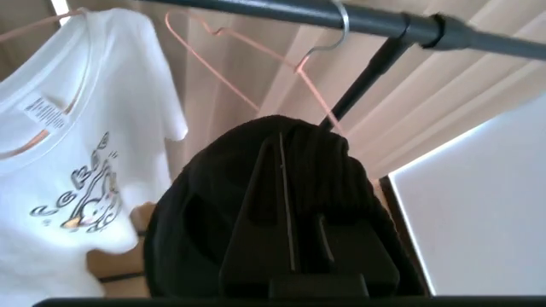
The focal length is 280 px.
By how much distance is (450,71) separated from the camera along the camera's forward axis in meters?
0.77

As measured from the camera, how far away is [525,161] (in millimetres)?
1017

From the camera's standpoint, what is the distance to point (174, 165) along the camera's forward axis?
0.96 meters

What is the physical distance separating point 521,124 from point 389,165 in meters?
0.59

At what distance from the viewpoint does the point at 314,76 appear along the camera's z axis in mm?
740

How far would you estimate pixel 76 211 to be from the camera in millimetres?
462

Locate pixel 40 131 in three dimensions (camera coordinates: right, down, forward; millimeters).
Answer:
(-259, -23, 310)

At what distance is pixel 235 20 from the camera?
20.10 inches

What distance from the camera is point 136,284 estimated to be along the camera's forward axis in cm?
110.6

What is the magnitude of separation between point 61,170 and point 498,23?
884mm

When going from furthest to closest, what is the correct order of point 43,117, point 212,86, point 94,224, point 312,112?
point 312,112 > point 212,86 > point 94,224 > point 43,117

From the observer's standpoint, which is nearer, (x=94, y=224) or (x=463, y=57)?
(x=94, y=224)

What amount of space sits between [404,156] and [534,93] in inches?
21.96

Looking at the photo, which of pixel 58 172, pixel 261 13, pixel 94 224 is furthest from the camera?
pixel 94 224

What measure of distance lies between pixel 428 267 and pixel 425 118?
0.85m

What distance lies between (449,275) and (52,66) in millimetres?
1632

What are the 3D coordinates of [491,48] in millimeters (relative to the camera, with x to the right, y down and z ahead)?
(215, -102, 270)

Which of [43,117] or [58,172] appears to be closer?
[43,117]

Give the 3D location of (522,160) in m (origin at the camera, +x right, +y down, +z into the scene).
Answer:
(0.931, 0.030, 1.025)

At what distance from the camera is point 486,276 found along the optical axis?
3.780 feet

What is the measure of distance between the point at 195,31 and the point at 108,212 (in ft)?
1.33

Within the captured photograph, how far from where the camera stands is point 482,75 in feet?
2.67

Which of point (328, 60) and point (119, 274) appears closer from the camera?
point (328, 60)
